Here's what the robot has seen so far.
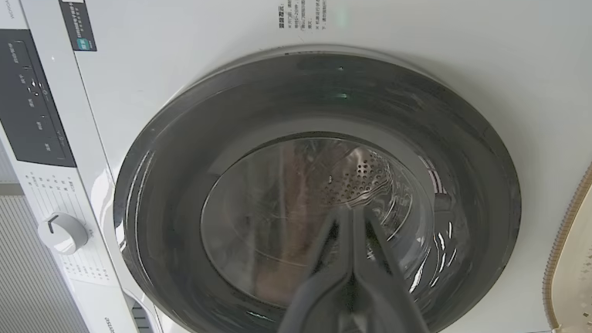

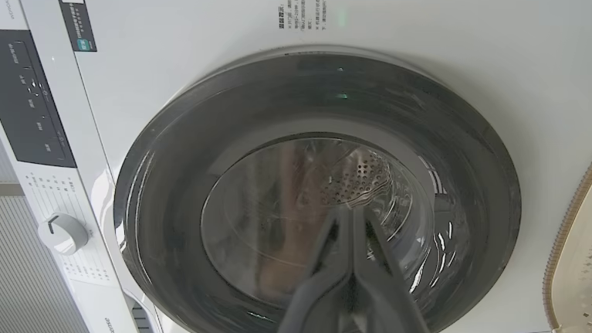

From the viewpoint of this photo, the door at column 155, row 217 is 17.1 inches away.
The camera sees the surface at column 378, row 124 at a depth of 14.6 inches.
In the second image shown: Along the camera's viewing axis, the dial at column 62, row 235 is 19.5 inches out.
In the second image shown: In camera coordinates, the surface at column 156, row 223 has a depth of 17.2 inches.
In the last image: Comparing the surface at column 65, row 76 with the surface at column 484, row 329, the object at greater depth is the surface at column 484, row 329.
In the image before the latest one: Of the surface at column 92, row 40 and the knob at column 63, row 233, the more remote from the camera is the knob at column 63, row 233.
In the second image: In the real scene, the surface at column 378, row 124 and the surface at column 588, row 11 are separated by 9.0 inches, point to point.
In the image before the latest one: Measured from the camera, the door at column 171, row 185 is 16.3 inches away.
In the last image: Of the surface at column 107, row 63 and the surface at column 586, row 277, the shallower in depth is the surface at column 107, row 63.
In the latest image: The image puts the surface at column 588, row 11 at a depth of 12.7 inches.
